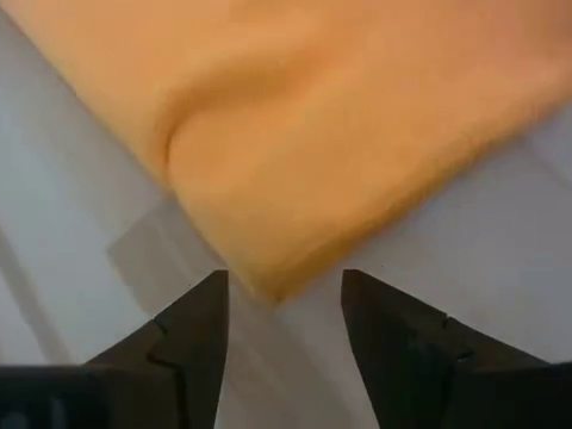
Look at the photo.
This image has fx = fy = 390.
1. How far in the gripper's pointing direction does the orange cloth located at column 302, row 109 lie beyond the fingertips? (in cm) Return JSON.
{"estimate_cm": 3.8}
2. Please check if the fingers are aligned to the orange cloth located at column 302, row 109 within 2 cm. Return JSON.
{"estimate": false}
